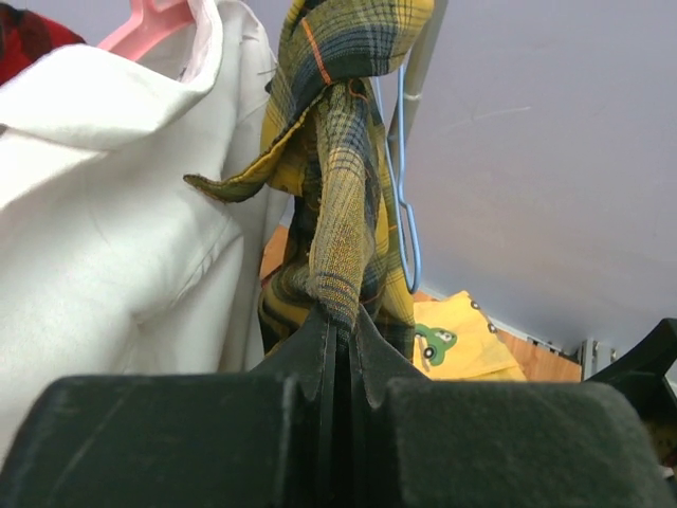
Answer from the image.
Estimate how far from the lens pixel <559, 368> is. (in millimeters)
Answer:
Roughly 652 millimeters
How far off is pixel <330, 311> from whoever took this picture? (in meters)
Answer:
Roughly 0.115 meters
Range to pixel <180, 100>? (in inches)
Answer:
Roughly 6.9 inches
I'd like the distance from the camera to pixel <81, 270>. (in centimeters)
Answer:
Roughly 17.3 centimeters
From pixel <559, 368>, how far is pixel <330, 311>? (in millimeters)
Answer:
Roughly 658 millimeters
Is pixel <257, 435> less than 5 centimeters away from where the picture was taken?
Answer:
Yep
